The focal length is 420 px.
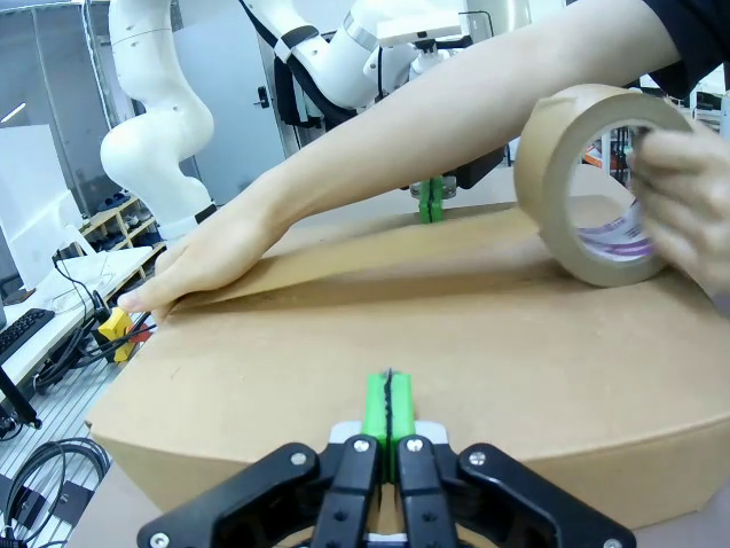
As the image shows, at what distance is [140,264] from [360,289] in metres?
0.906

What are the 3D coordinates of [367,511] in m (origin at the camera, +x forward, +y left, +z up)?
(0.078, 0.000, -0.051)

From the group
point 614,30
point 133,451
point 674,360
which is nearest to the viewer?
point 674,360

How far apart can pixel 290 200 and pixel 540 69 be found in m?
0.182

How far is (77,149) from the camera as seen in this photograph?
2.587 metres

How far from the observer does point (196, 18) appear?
10.027ft

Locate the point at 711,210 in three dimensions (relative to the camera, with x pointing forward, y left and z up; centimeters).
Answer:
(14.2, -16.3, 3.1)

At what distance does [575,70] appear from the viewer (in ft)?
0.710

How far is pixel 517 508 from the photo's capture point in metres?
0.079

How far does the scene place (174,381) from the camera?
0.207m

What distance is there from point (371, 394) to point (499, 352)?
77mm

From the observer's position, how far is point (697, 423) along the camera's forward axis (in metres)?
0.118

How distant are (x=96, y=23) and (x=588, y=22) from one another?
12.937 ft

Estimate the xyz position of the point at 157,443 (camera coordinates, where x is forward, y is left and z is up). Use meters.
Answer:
(0.167, 0.100, -0.081)

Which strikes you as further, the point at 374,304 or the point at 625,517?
the point at 374,304

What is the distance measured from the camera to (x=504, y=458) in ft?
0.307

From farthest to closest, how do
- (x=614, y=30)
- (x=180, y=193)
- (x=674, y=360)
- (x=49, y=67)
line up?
(x=49, y=67) → (x=180, y=193) → (x=614, y=30) → (x=674, y=360)

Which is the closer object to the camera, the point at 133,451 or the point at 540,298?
the point at 133,451

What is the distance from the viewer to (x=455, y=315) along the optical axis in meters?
0.216

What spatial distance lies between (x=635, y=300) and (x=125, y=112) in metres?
4.170

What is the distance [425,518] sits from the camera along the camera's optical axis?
0.075 meters

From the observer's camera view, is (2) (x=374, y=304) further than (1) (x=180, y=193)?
No
